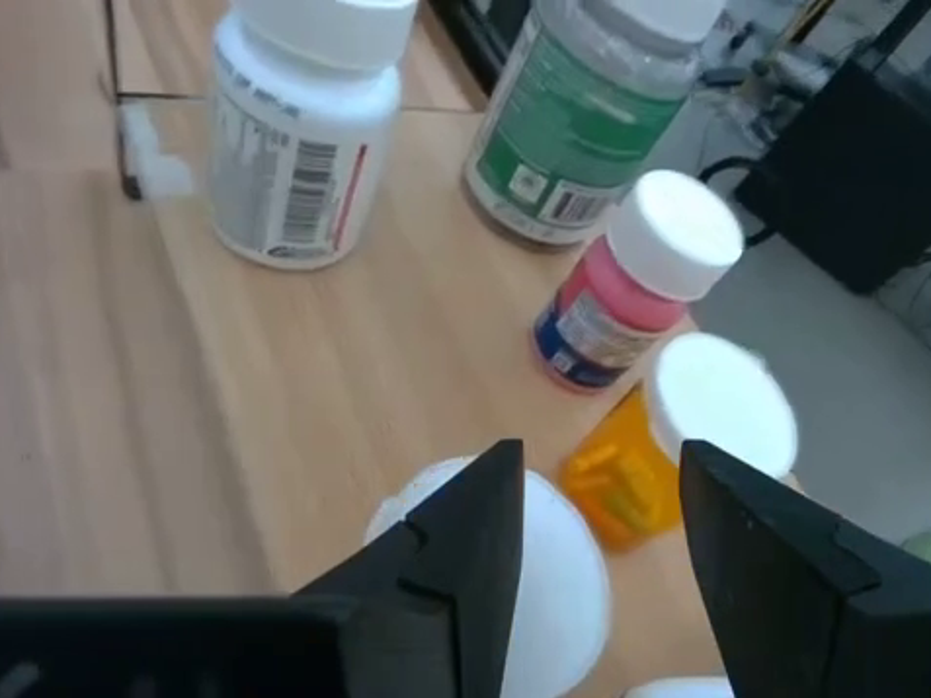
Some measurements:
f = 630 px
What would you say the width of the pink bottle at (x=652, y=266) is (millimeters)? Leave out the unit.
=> 36
